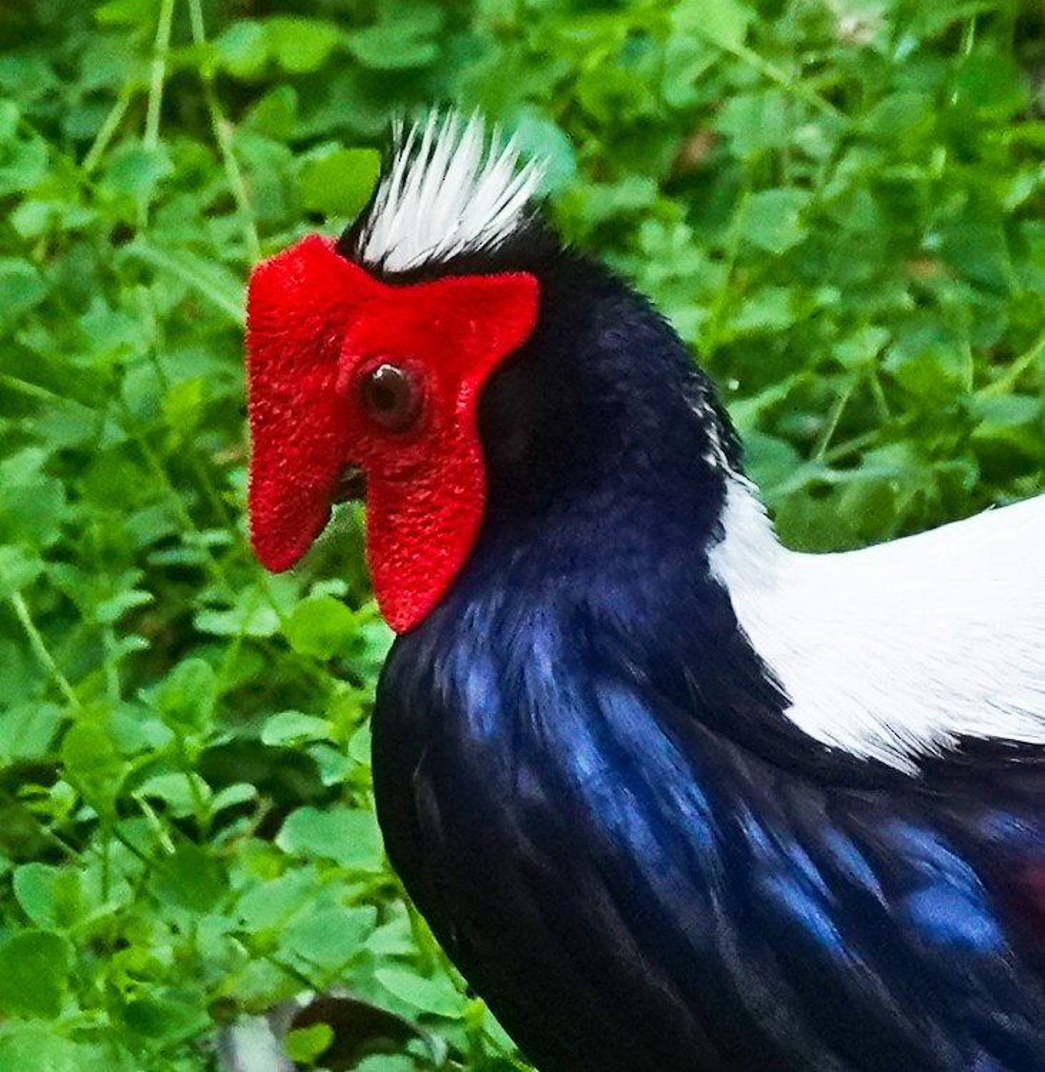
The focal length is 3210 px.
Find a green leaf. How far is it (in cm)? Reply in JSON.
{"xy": [333, 836], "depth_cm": 55.0}
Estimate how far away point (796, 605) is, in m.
0.45
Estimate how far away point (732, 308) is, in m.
0.73
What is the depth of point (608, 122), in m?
0.82
